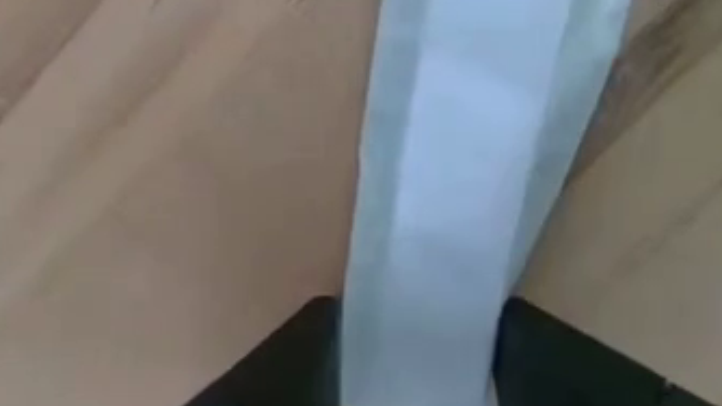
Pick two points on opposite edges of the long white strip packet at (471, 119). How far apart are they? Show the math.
Real span ≈ 3.2 cm
Edge pixels: (367, 92), (578, 148)
Apparent span = √((578 − 367)² + (148 − 92)²) = 218 px
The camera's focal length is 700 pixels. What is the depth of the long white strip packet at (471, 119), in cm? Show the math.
Depth = focal length × real span ÷ apparent span = 700 × 3.2 ÷ 218 = 10.3 cm
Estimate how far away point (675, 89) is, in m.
0.10
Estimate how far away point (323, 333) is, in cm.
9.0
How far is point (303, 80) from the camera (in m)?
0.10
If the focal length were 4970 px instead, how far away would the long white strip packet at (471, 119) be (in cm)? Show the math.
Depth = focal length × real span ÷ apparent span = 4970 × 3.2 ÷ 218 = 73.0 cm
